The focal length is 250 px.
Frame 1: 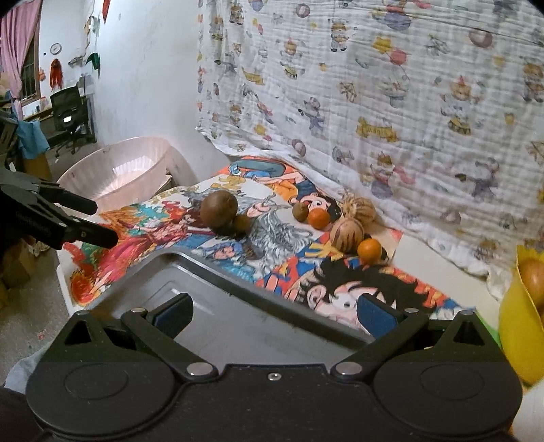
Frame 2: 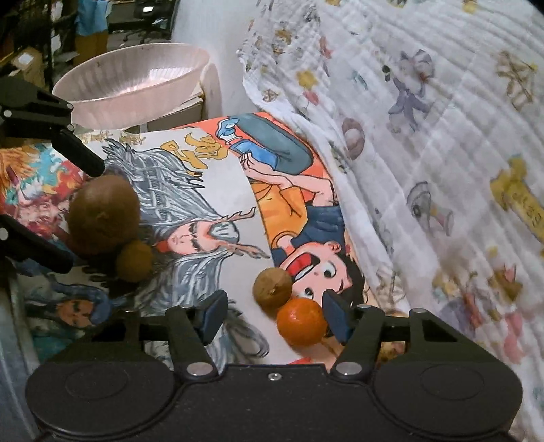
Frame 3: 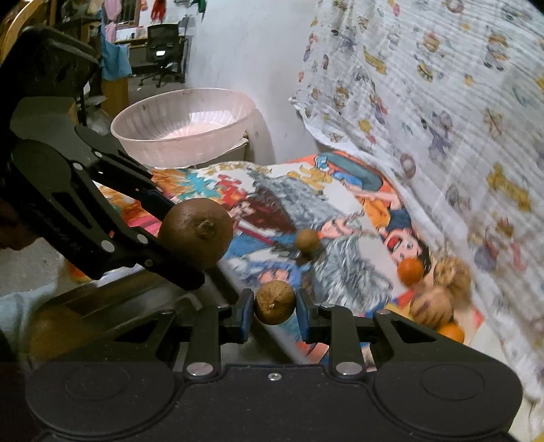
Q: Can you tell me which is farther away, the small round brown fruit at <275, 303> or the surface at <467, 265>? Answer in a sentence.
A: From the camera's viewpoint, the farther of the small round brown fruit at <275, 303> and the surface at <467, 265> is the surface at <467, 265>.
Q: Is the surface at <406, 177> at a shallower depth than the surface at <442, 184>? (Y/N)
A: N.
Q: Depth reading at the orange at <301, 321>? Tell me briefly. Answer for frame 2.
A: The camera depth at the orange at <301, 321> is 15.8 cm.
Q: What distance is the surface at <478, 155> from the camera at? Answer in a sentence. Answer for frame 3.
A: The image puts the surface at <478, 155> at a depth of 23.1 cm.
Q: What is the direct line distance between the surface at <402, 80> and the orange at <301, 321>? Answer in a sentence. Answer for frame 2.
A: The straight-line distance between the surface at <402, 80> and the orange at <301, 321> is 19.9 cm.
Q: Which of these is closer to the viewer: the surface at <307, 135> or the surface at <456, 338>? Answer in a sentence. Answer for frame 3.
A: Looking at the surface at <307, 135> and the surface at <456, 338>, the camera sits closer to the surface at <456, 338>.
